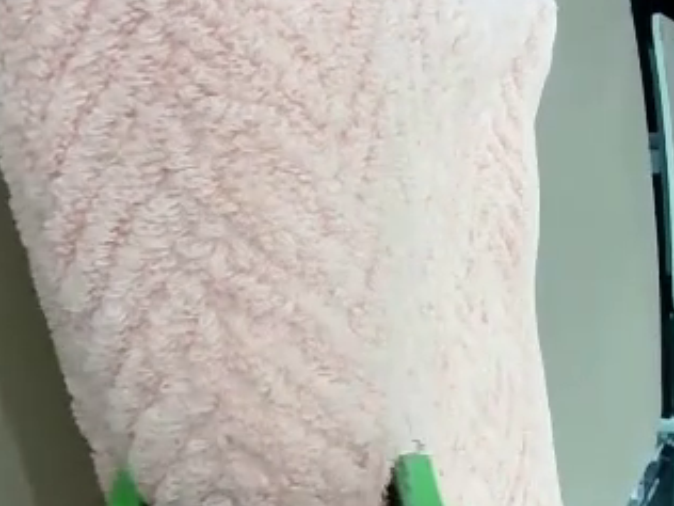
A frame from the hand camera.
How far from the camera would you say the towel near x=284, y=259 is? roughly 0.124 m
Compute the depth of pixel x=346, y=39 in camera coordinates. roughly 0.132 m
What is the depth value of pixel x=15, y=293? roughly 0.153 m
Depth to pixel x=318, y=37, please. roughly 0.128 m
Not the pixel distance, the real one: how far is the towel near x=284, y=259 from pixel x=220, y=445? roughly 0.032 m
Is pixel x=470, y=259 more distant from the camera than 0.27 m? no
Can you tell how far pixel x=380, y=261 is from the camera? roughly 0.136 m
